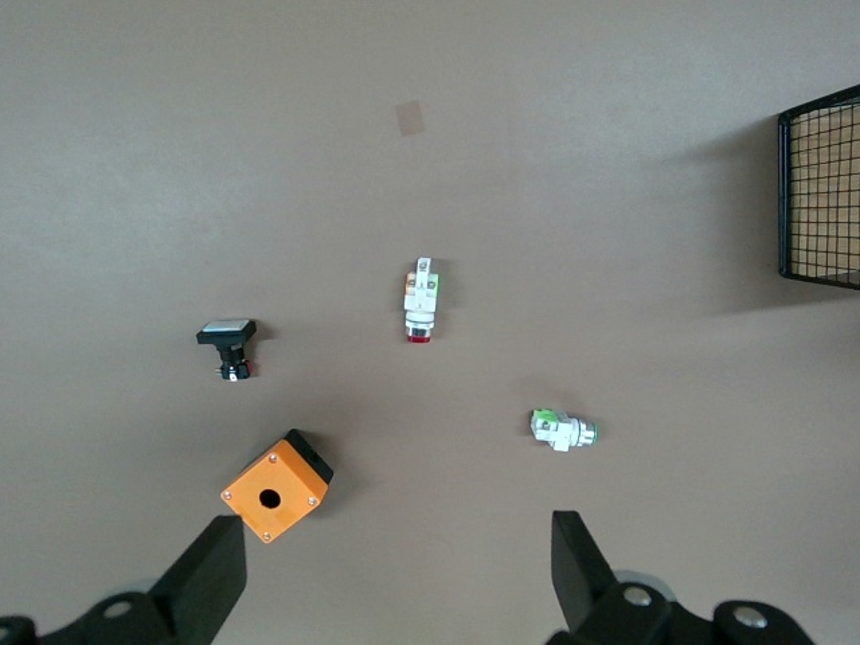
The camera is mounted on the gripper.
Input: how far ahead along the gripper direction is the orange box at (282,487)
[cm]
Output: The orange box is 34.3 cm ahead.
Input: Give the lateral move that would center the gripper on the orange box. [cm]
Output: 14.1 cm to the left.
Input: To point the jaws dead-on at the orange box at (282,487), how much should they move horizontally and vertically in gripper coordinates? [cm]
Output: Move 14.1 cm to the left and 12.7 cm down.
